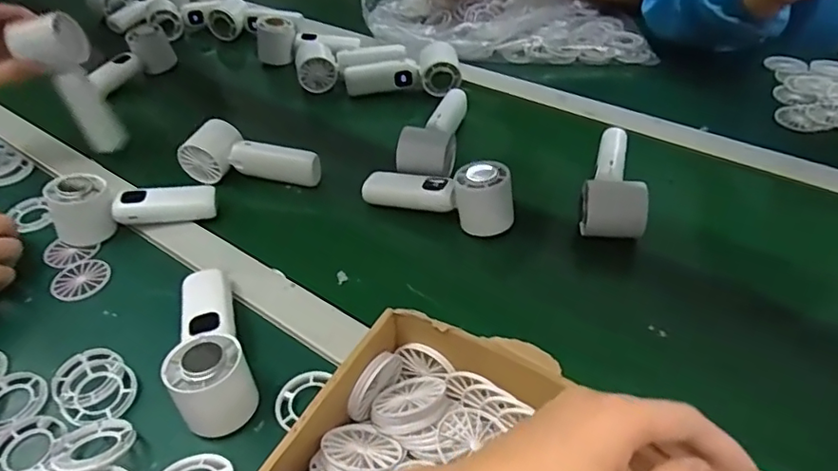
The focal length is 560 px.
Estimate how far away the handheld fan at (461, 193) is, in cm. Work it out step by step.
Opposite edges: (362, 197), (512, 186)
True size ≈ 15.3 cm
Size in pixels = sqrt((512 - 362)^2 + (197 - 186)^2) = 150 px
Distance = focal length * true size / size in pixels = 560 * 15.3 / 150 = 57.1 cm
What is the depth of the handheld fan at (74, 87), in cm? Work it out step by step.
Opposite edges: (17, 21), (123, 147)
True size ≈ 18.7 cm
Size in pixels = sqrt((123 - 17)^2 + (147 - 21)^2) = 165 px
Distance = focal length * true size / size in pixels = 560 * 18.7 / 165 = 63.5 cm
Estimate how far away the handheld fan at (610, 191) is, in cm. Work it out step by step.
Opposite edges: (619, 128), (612, 238)
True size ≈ 11.1 cm
Size in pixels = sqrt((619 - 612)^2 + (238 - 128)^2) = 110 px
Distance = focal length * true size / size in pixels = 560 * 11.1 / 110 = 56.5 cm
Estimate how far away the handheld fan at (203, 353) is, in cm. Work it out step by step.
Opposite edges: (189, 275), (231, 434)
True size ≈ 12.9 cm
Size in pixels = sqrt((231 - 189)^2 + (434 - 275)^2) = 164 px
Distance = focal length * true size / size in pixels = 560 * 12.9 / 164 = 44.0 cm
